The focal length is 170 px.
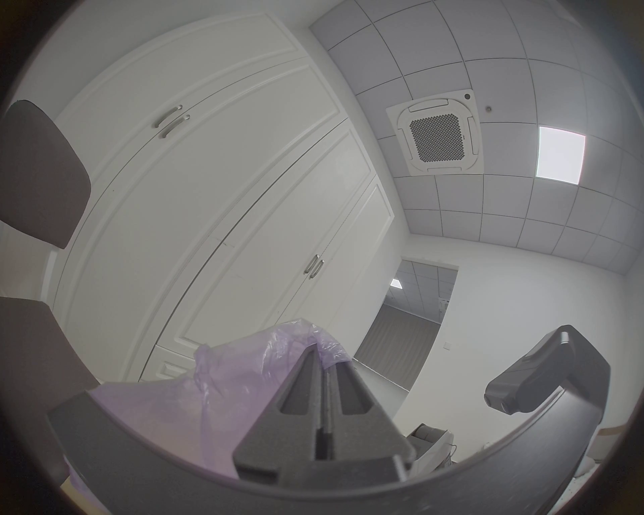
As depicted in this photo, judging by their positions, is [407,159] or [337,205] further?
[407,159]

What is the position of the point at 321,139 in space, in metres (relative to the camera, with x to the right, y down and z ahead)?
(-0.002, -0.551, 0.709)

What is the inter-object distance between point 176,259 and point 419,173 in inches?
96.99

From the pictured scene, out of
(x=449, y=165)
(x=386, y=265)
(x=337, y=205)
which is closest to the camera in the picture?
(x=337, y=205)

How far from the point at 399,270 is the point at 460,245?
76.38 inches

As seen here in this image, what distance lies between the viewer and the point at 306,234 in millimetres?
765

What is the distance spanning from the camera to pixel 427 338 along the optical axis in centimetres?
511.9

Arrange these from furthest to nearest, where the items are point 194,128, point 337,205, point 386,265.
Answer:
1. point 386,265
2. point 337,205
3. point 194,128

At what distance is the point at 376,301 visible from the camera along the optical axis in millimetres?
2529

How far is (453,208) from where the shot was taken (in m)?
1.976

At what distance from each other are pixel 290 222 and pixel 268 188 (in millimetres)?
161

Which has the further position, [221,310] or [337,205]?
[337,205]

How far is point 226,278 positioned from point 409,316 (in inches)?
269.93

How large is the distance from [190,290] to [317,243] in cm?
55.8

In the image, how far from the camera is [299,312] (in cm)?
82.5

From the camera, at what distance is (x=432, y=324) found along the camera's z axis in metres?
5.298

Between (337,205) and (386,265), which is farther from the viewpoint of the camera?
(386,265)

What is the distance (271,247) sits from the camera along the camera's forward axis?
0.664 m

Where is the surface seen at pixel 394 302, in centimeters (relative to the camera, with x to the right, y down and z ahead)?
(279.6, 166.6, 621.2)

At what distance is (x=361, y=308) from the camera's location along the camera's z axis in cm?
227.9

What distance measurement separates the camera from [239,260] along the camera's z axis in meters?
0.589

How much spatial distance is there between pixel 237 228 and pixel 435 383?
8.066 ft

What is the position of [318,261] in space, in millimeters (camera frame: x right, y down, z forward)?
(-13, 15, 839)
